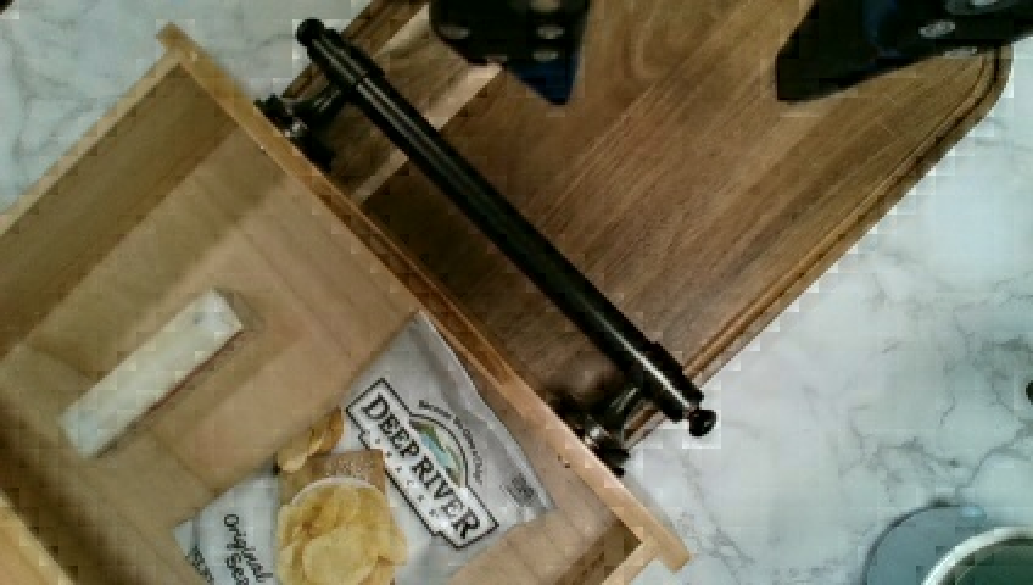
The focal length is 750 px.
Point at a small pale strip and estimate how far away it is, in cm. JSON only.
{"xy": [154, 371], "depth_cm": 42.3}
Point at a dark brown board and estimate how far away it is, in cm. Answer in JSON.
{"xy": [732, 184], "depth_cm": 45.3}
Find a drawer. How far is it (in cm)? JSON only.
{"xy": [183, 281], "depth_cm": 46.3}
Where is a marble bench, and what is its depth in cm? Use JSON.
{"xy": [900, 388], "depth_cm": 44.4}
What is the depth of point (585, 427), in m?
0.36
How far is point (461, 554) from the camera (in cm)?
40.5
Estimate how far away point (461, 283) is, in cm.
46.2
